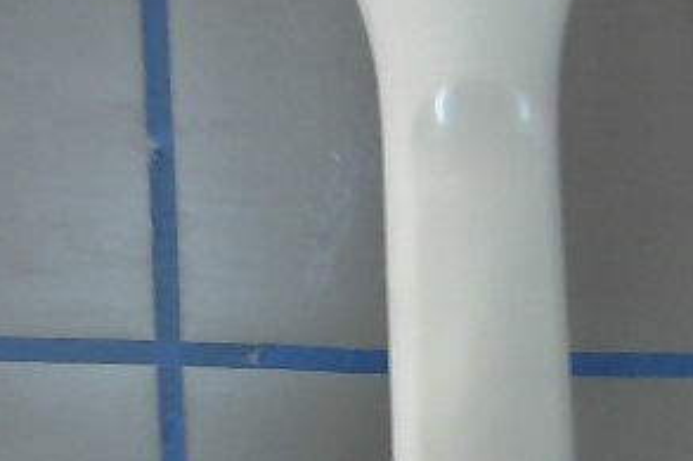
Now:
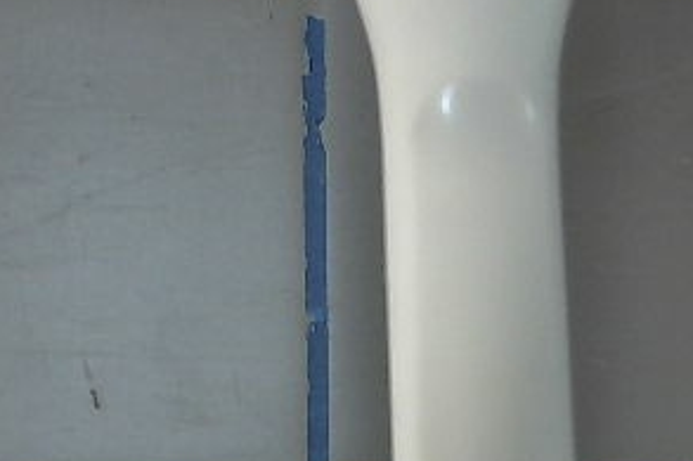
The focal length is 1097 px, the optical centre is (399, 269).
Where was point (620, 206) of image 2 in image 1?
hidden
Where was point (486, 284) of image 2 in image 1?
moved
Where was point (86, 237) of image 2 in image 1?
out of view
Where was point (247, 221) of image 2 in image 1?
[71, 16]
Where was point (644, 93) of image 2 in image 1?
out of view
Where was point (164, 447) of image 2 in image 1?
out of view
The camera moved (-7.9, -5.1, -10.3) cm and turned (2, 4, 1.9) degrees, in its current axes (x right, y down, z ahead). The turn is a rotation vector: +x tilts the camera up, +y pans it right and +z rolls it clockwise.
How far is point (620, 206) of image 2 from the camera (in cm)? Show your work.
Match in image 1: hidden, so can't triangulate
Depth by eye: about 49.7 cm
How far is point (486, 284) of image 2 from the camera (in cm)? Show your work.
Match in image 1: it moved, so can't triangulate
Depth by eye: about 14.1 cm
